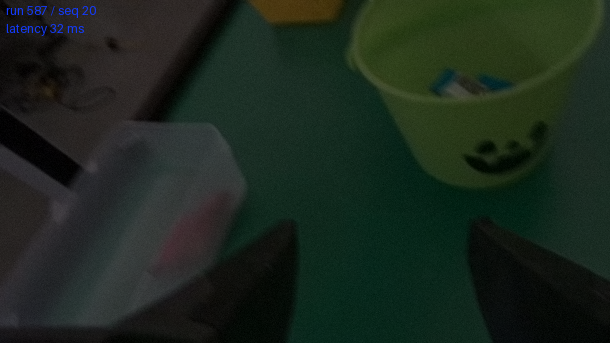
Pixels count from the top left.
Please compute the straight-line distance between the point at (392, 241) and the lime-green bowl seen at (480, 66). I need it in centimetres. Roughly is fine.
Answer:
About 17 cm apart.
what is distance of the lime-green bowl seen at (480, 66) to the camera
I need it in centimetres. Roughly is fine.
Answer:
About 35 cm.
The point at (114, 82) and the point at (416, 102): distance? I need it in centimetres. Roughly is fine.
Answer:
240 cm or so.
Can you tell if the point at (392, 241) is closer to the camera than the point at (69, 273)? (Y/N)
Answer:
Y
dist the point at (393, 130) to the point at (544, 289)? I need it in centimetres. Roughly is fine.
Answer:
The distance is about 31 cm.
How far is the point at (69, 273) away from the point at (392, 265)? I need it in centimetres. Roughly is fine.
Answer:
Best guess: 28 cm.
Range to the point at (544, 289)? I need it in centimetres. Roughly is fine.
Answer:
It's roughly 7 cm from the lens.
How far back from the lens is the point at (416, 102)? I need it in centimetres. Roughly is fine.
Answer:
The depth is 23 cm.
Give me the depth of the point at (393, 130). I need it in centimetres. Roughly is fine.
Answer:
Estimated at 37 cm.
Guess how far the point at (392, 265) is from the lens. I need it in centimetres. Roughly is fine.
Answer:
Around 30 cm.
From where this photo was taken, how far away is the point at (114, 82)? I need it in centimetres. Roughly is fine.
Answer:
It's 234 cm away.
